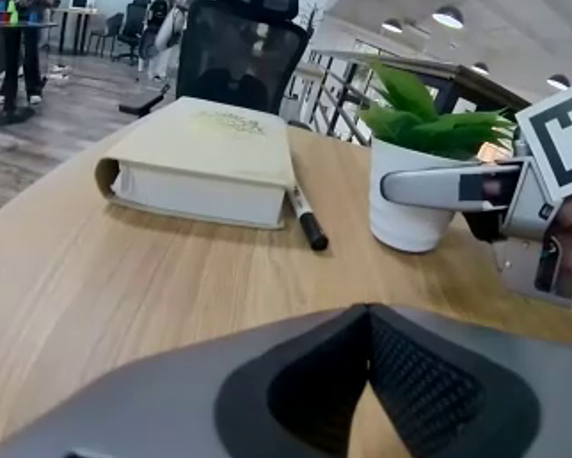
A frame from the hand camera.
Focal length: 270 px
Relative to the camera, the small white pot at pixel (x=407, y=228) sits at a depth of 22.9cm.
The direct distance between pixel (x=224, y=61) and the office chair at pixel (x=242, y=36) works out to 12.5cm.
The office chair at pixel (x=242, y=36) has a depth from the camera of 92.9cm.
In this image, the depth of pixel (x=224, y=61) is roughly 97.5cm.
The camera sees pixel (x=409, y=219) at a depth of 22.2cm.
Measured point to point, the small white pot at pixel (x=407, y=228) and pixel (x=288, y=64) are 106.2cm apart.
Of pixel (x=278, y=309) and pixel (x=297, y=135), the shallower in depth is pixel (x=278, y=309).
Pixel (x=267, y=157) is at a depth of 25.3cm.
